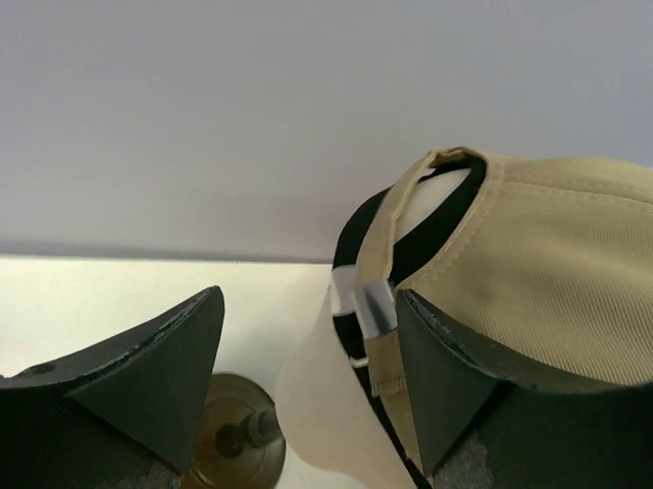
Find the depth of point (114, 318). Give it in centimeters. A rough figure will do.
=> 45 centimeters
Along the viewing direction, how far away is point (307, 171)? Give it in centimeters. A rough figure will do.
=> 47 centimeters
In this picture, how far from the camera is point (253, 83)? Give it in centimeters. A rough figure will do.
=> 33 centimeters
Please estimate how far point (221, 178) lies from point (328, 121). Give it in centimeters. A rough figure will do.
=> 13 centimeters
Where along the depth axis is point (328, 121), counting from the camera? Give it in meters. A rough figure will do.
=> 0.40 meters
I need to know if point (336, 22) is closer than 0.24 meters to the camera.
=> No
